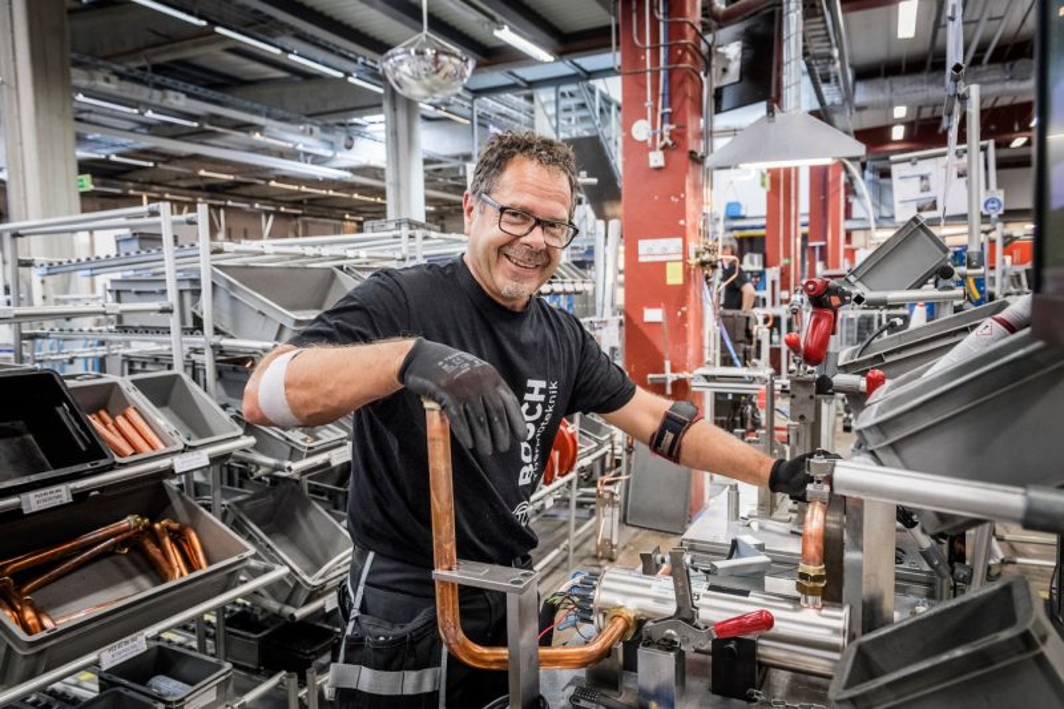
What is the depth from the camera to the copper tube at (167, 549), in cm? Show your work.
Edges: (162, 521), (182, 576)
Real span across the line of sight ≈ 21.1 cm
Apparent span = √((182 − 162)² + (576 − 521)²) = 59 px
Focal length ≈ 690 px
Distance from the camera = focal length × real span ÷ apparent span = 690 × 21.1 ÷ 59 = 246.8 cm
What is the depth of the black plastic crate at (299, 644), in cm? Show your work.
Edges: (260, 646), (336, 646)
Real span across the line of sight ≈ 32.6 cm
Apparent span = 336 − 260 = 76 px
Distance from the camera = focal length × real span ÷ apparent span = 690 × 32.6 ÷ 76 = 296.0 cm
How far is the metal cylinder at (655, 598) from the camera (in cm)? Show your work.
Edges: (594, 596), (846, 645)
Real span across the line of sight ≈ 39.6 cm
Apparent span = √((846 − 594)² + (645 − 596)²) = 257 px
Distance from the camera = focal length × real span ÷ apparent span = 690 × 39.6 ÷ 257 = 106.3 cm
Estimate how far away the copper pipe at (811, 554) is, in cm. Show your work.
Edges: (812, 502), (811, 608)
Real span across the line of sight ≈ 16.4 cm
Apparent span = √((812 − 811)² + (608 − 502)²) = 106 px
Distance from the camera = focal length × real span ÷ apparent span = 690 × 16.4 ÷ 106 = 106.8 cm
